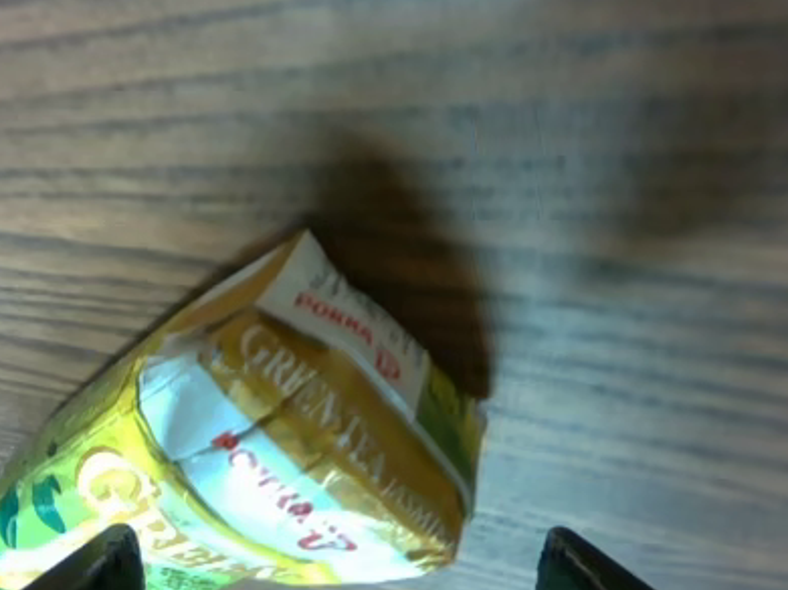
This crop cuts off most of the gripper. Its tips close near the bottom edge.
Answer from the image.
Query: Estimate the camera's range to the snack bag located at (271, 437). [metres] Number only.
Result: 0.094
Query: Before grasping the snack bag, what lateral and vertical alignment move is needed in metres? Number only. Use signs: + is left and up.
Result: [0.009, 0.017]
